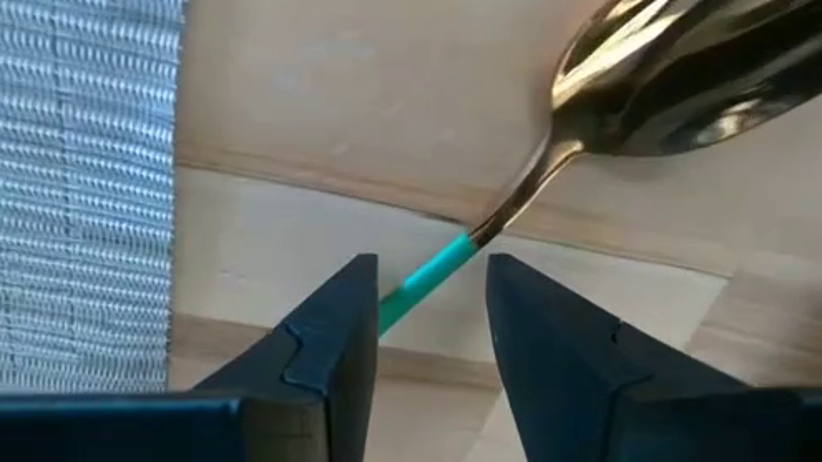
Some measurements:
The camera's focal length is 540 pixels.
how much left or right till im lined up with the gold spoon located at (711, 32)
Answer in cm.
Approximately 4.0 centimeters right.
